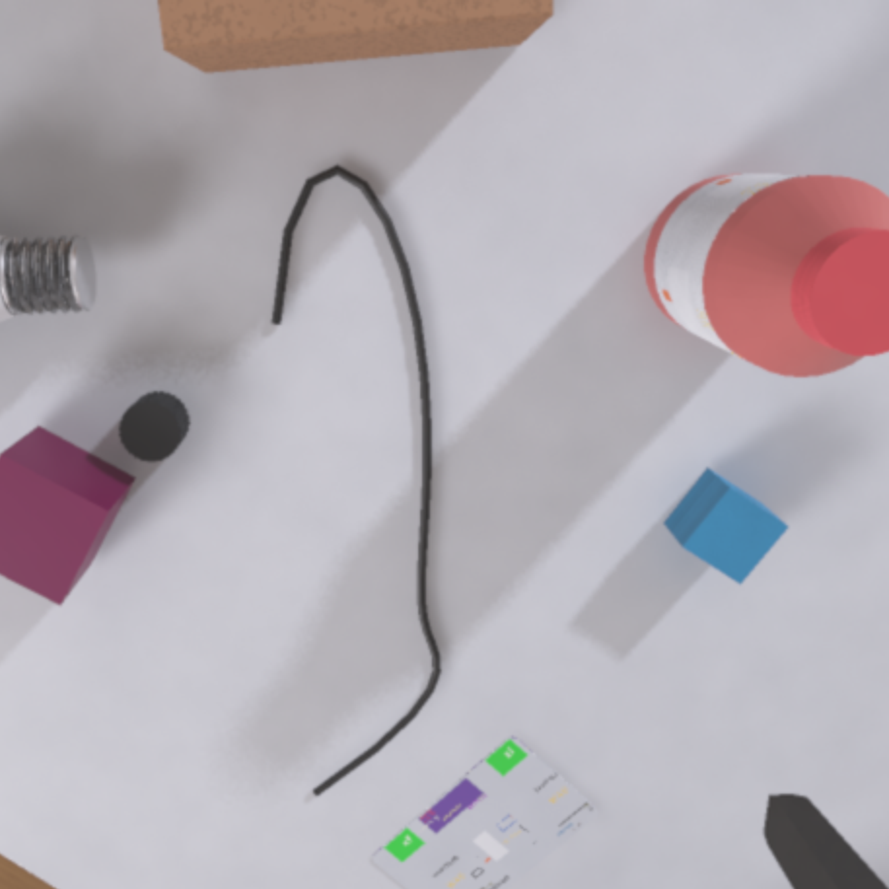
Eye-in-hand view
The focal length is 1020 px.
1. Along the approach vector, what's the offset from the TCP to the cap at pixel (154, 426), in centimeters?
26.5 cm
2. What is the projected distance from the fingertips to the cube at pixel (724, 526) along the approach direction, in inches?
9.8 in
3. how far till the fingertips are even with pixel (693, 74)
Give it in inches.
11.0 in
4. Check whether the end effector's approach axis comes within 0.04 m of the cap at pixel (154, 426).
no
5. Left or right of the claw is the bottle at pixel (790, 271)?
right
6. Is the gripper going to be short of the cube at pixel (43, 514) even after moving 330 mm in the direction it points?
no
